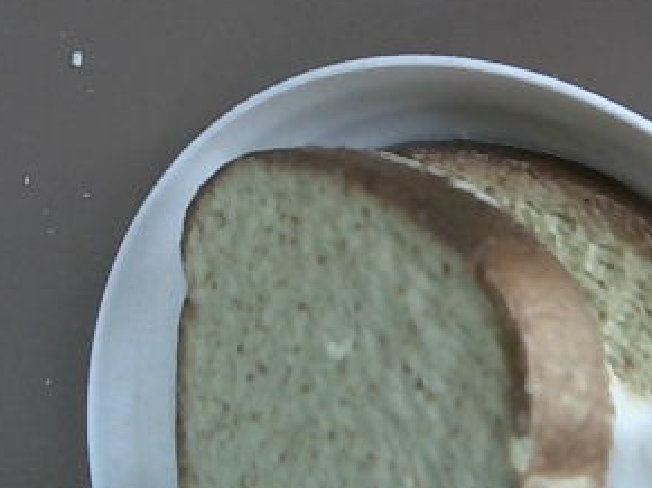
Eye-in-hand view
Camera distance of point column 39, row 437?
Maybe 34.0 centimetres.
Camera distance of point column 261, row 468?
Maybe 16.5 centimetres.
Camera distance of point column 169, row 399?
Maybe 27.9 centimetres.
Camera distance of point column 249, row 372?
Maybe 16.5 centimetres.
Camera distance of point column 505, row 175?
Maybe 20.5 centimetres.
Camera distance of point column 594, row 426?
Maybe 12.2 centimetres.
